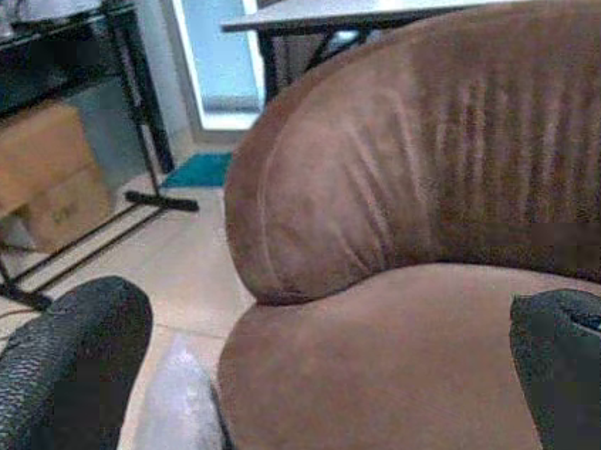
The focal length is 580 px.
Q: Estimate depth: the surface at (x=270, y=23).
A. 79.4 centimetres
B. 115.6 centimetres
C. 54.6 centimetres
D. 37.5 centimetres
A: B
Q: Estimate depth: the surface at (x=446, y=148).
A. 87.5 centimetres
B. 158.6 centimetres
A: A
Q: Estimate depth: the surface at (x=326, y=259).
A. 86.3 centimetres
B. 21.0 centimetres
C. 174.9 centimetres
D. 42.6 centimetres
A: A
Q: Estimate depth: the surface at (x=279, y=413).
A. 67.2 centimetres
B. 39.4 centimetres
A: A
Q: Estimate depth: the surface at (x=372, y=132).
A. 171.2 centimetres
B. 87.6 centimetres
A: B
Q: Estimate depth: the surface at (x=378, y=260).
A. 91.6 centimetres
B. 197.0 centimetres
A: A
